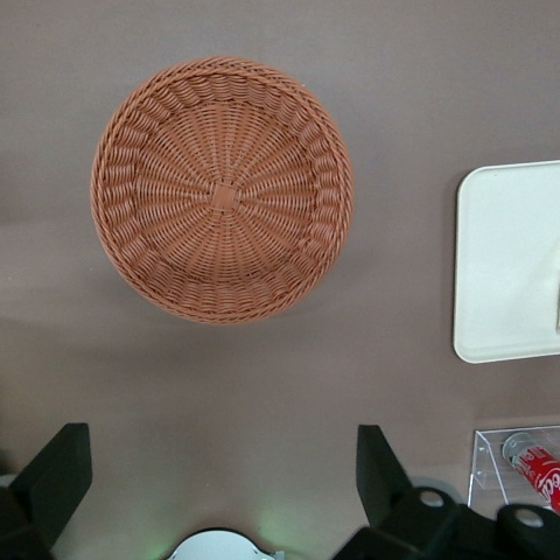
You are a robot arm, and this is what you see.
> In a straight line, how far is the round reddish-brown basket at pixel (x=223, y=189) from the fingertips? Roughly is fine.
roughly 16 inches
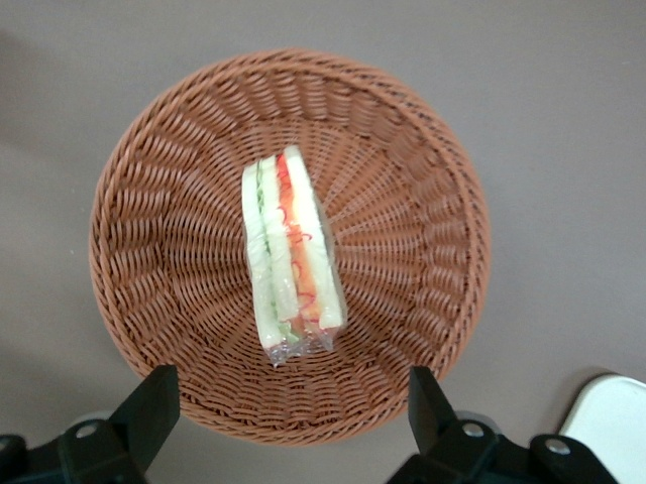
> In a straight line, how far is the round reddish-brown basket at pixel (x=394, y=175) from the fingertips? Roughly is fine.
roughly 8 inches
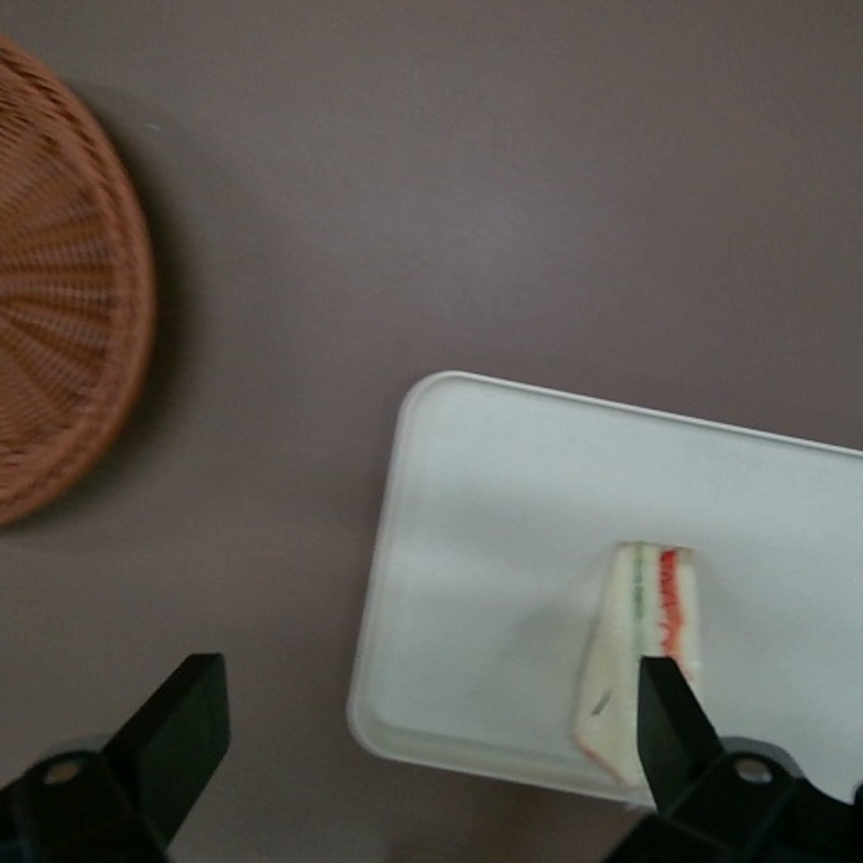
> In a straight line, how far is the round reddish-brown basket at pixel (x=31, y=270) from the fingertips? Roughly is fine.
roughly 16 inches
